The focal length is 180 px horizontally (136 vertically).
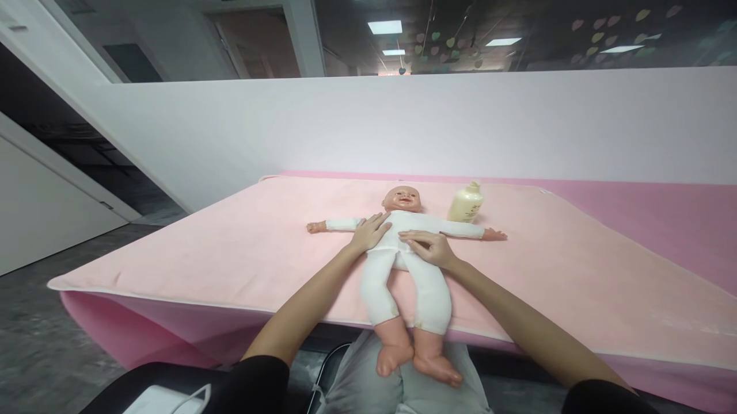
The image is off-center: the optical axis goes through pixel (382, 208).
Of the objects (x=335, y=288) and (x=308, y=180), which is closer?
(x=335, y=288)

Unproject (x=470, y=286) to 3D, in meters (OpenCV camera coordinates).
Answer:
(0.155, 0.182, 0.315)

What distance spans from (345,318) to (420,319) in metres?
0.128

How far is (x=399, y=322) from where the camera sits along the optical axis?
261mm

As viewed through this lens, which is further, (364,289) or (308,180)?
(308,180)

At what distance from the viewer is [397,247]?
1.217 ft

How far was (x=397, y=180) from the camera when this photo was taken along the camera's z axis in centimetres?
83.6

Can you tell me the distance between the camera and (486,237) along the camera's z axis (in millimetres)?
465

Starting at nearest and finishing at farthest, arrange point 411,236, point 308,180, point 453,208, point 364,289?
point 364,289
point 411,236
point 453,208
point 308,180

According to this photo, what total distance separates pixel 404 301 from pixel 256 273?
31.2 cm

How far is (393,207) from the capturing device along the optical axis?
19.33 inches

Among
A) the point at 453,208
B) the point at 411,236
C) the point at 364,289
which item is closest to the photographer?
the point at 364,289

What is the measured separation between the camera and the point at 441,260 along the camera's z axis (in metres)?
0.320

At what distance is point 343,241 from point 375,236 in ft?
0.341

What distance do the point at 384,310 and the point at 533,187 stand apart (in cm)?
88.1

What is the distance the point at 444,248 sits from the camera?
33.2 cm

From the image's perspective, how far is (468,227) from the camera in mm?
463

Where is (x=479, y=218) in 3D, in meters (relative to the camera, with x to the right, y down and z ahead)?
(0.297, 0.043, 0.545)

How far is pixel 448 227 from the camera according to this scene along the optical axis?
465 millimetres

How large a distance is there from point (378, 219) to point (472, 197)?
0.254 m

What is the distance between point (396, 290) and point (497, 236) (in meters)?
0.325

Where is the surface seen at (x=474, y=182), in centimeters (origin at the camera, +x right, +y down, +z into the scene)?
(22.4, -8.1, 43.4)
